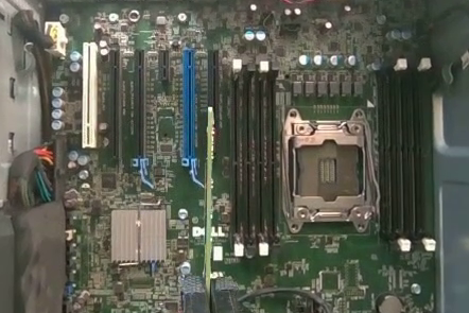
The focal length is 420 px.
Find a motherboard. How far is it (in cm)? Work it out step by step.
Position in the image: (312, 203)
Edge pixels: (66, 169), (427, 158)
Span in the image = sqrt((427 - 66)^2 + (169 - 158)^2) = 361 px
Real span ≈ 30.1 cm
Distance from the camera = focal length * real span / span in the image = 420 * 30.1 / 361 = 35.0 cm
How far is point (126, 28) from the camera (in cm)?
35.1
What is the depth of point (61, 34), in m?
0.34
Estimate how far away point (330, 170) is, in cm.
34.7
